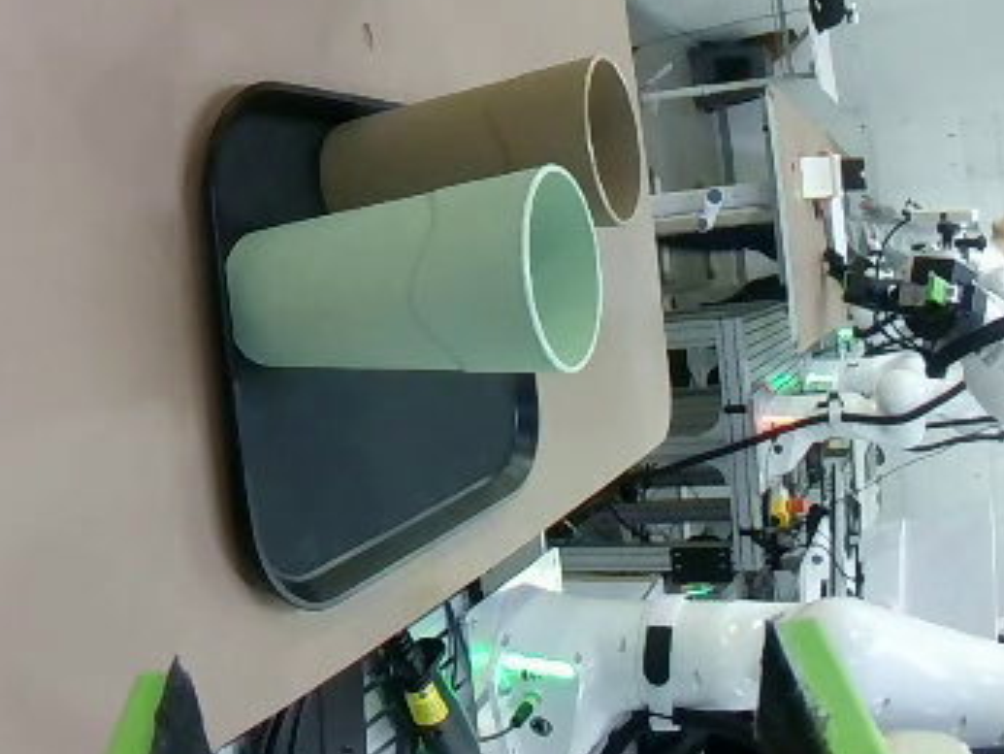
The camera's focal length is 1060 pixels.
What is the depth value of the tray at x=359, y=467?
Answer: 0.572 meters
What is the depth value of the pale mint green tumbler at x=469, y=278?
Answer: 0.409 meters
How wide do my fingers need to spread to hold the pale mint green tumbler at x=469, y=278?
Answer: 0.073 meters
